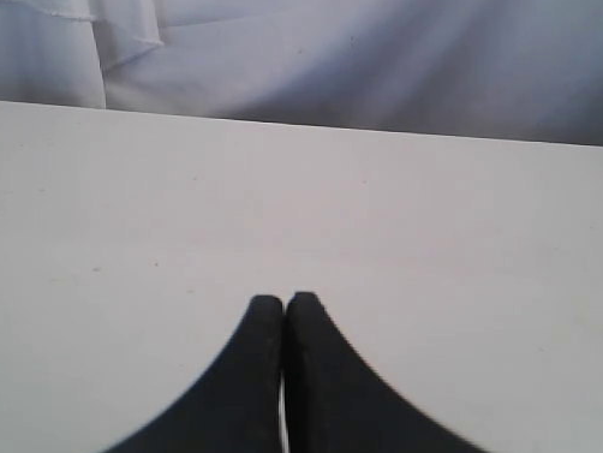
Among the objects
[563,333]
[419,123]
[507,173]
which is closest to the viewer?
[563,333]

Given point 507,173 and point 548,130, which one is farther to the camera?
point 548,130

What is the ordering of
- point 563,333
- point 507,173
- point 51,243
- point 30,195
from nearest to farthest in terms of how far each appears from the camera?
1. point 563,333
2. point 51,243
3. point 30,195
4. point 507,173

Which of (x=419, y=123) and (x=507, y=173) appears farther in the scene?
(x=419, y=123)

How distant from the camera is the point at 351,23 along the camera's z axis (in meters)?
0.804

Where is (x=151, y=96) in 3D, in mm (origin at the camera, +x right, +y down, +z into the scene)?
(-221, -192, 862)

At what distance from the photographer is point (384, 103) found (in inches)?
34.19

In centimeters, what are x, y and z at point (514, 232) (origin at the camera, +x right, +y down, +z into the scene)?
(18.0, 0.5, 51.1)

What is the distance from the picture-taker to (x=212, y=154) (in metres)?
0.589

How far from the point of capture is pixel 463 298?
433 millimetres

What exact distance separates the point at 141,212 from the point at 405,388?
0.859 ft

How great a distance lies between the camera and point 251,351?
0.302ft

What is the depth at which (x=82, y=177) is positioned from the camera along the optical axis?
21.00 inches

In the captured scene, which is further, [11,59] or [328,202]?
[11,59]

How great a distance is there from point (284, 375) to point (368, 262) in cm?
36.2

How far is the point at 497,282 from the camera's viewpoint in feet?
1.480

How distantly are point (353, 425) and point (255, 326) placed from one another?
0.109ft

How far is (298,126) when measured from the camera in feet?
2.161

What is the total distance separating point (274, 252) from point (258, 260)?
16 millimetres

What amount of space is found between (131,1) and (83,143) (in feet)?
0.952

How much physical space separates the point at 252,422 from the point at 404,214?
0.461 meters

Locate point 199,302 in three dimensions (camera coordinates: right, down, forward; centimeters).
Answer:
(-7.0, 5.2, 40.8)

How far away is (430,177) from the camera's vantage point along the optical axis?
0.581 metres
